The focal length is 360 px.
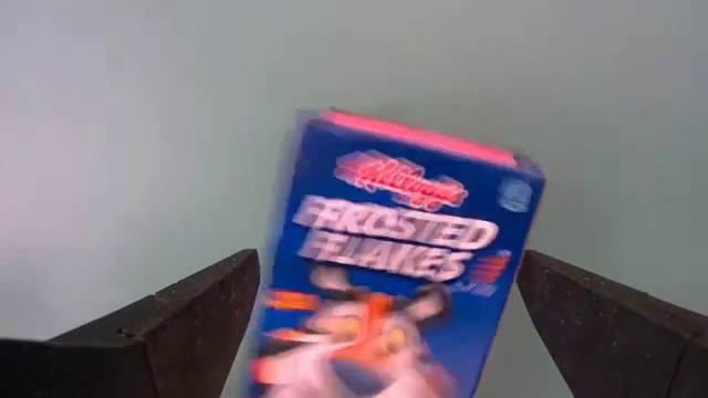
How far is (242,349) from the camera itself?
15.6cm

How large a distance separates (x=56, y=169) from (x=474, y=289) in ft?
0.549

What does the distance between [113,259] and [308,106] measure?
0.351ft

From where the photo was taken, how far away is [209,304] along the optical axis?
78 mm

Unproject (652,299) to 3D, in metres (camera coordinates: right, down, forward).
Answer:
(0.061, 0.020, 0.073)

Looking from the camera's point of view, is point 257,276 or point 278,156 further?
point 278,156

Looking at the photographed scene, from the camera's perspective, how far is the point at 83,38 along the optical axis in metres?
0.135

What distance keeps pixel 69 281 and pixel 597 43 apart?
238mm

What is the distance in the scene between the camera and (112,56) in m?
0.137

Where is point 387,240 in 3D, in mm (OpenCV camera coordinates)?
(8, 10, 99)

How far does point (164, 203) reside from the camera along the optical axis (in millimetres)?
148

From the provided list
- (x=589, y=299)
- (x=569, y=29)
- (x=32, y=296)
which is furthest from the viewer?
(x=32, y=296)

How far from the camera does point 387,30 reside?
5.27 inches

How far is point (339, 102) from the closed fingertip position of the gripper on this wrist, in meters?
0.068

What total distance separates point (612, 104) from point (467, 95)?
0.057 m

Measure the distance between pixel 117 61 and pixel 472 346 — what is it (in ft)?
0.536

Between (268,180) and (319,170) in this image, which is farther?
(268,180)

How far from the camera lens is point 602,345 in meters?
0.075

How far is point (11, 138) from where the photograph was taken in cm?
14.3

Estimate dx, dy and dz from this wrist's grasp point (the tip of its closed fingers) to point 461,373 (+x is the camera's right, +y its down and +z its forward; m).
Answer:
(0.022, 0.034, 0.000)

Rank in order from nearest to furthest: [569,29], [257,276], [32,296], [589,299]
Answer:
[589,299], [257,276], [569,29], [32,296]

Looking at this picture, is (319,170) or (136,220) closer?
(319,170)

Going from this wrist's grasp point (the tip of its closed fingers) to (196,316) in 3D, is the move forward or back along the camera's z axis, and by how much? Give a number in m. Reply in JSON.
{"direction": "back", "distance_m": 0.036}

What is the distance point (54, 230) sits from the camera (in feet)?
0.495

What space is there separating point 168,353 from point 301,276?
42 millimetres

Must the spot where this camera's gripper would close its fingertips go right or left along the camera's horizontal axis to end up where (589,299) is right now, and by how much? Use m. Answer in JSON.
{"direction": "right", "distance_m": 0.041}

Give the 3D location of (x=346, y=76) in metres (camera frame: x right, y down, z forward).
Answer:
(-0.004, -0.048, 0.137)
